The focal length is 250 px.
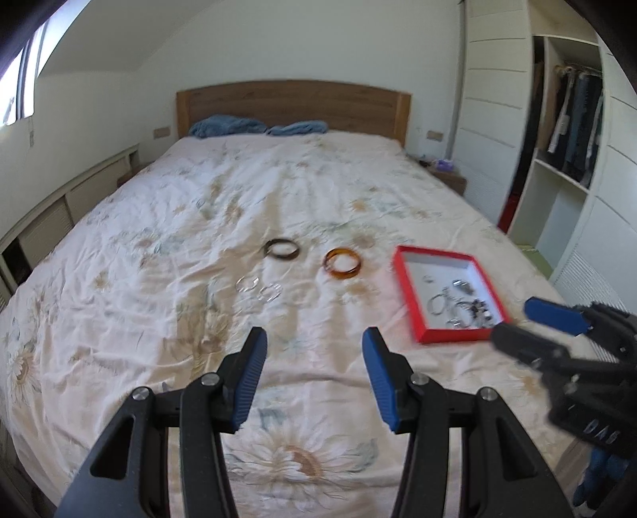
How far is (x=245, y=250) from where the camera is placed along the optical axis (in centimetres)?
48.0

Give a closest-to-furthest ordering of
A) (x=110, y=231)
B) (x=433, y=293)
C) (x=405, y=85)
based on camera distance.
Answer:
(x=433, y=293), (x=110, y=231), (x=405, y=85)

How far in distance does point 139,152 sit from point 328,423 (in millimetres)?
2426

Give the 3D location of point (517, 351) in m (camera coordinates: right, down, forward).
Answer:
(0.112, 0.046, 0.095)

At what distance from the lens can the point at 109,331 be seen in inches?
11.45

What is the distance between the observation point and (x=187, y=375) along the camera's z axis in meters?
0.269

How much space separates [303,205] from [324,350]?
46.0 centimetres

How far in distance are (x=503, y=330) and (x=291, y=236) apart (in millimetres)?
490

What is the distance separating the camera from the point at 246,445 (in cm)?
21.0

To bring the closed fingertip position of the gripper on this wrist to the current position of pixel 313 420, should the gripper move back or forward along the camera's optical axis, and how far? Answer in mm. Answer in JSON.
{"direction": "forward", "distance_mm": 109}

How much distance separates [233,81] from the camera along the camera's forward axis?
1.381m

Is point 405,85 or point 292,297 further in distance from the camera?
point 405,85

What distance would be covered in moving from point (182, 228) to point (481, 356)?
0.678 meters

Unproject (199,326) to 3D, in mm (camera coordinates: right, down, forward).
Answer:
(-179, 89, 339)

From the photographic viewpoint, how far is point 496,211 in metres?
1.383

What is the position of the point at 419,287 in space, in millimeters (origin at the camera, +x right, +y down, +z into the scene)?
(199, 36, 439)

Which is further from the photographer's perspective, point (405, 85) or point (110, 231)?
point (405, 85)

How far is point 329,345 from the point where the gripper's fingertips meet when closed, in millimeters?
220

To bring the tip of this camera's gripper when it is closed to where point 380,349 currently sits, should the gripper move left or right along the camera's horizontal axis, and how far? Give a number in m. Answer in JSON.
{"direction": "right", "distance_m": 0.029}

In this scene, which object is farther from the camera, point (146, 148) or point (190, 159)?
point (146, 148)

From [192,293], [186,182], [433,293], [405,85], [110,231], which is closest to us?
[192,293]

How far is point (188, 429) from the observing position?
0.052 metres

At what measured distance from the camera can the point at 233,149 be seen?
1.218 metres

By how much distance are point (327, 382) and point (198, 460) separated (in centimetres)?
26.5

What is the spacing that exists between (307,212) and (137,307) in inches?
18.75

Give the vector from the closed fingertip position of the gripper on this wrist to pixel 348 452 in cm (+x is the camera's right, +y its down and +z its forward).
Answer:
(3.5, 16.1, 7.5)

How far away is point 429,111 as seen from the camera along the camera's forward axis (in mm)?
1638
